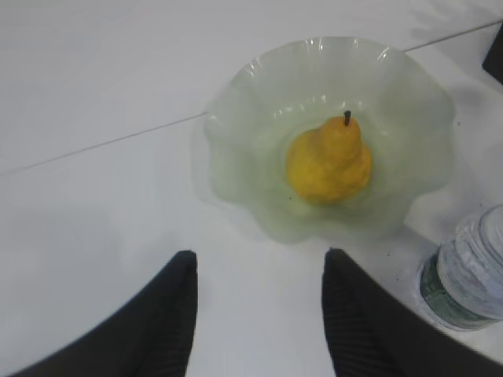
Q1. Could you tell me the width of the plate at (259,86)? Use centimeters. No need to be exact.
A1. I'd estimate 21 centimeters.

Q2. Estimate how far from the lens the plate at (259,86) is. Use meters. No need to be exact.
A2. It's 0.40 meters away.

